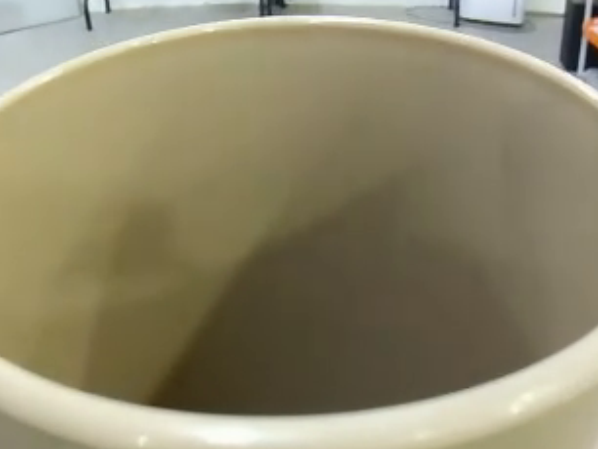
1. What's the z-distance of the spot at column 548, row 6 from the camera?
approx. 152.0 in
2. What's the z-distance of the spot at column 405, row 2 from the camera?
approx. 150.5 in
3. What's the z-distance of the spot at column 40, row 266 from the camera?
approx. 3.9 in
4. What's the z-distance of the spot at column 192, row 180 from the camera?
approx. 4.5 in
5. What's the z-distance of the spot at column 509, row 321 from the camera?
approx. 4.1 in
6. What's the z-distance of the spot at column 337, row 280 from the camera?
approx. 5.0 in
